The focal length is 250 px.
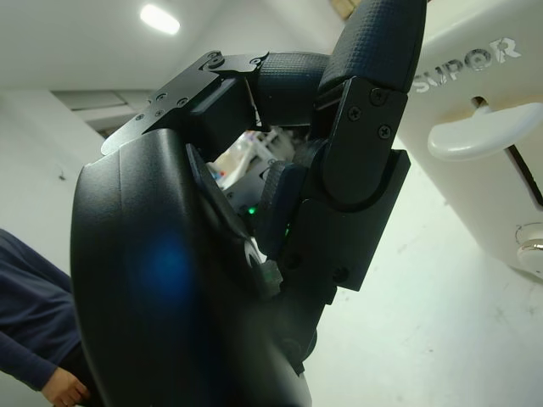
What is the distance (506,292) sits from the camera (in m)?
0.160

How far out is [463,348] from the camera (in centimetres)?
15.6

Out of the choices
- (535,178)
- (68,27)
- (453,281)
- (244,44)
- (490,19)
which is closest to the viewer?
(490,19)

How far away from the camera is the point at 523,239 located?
132 mm

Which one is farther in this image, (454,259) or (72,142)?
(72,142)

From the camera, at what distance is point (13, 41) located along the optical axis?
1.631 m

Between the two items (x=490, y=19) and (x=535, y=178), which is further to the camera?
(x=535, y=178)

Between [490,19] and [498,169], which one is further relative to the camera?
[498,169]

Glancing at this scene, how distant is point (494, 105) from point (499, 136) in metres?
0.018

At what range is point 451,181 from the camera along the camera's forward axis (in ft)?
0.460

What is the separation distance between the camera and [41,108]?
1971mm

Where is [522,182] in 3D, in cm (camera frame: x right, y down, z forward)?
(11.5, -0.6, 11.0)

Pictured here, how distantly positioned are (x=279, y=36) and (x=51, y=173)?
9.062ft

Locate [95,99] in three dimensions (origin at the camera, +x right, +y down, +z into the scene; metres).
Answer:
(-1.719, -0.988, 2.543)

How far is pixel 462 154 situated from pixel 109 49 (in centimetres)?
297.2

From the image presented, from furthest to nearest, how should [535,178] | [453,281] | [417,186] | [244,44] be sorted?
1. [244,44]
2. [417,186]
3. [453,281]
4. [535,178]

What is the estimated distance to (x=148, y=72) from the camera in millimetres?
2920

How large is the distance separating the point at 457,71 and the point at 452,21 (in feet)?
0.055

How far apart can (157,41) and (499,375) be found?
3314 millimetres

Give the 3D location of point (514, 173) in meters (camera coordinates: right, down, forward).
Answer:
(0.110, -0.010, 0.109)

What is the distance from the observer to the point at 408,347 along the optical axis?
0.180 m

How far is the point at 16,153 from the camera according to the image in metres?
1.718

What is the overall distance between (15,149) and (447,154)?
8.082 feet
